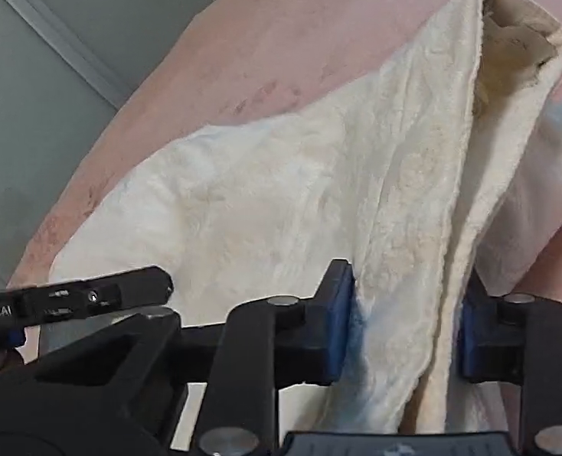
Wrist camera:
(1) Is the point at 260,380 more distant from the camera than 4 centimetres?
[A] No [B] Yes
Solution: B
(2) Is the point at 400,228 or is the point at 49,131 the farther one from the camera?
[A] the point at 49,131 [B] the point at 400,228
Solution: A
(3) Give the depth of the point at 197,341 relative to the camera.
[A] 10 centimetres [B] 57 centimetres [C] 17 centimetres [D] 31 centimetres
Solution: A
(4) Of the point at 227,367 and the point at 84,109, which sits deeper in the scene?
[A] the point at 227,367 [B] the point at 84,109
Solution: B
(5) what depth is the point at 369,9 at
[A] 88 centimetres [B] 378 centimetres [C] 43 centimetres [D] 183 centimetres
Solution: C
